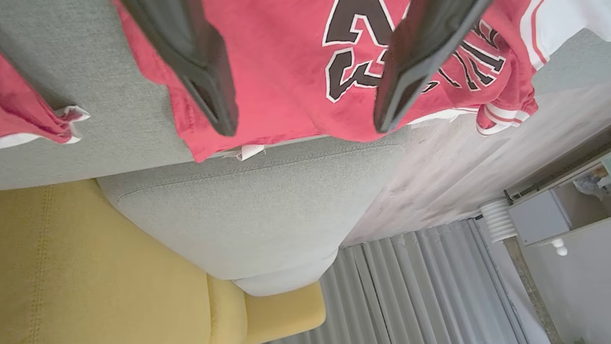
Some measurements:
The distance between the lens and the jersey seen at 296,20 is 0.2 m.
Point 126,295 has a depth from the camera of 0.7 m.
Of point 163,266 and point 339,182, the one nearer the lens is point 339,182.
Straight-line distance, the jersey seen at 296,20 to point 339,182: 0.4 m.
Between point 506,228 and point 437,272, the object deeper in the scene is point 437,272.
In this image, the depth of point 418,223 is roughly 3.2 m.
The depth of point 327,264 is 1.9 m.
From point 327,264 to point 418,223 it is 1.6 m.
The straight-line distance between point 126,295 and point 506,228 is 3.1 m.
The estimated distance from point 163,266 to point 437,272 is 3.3 m.
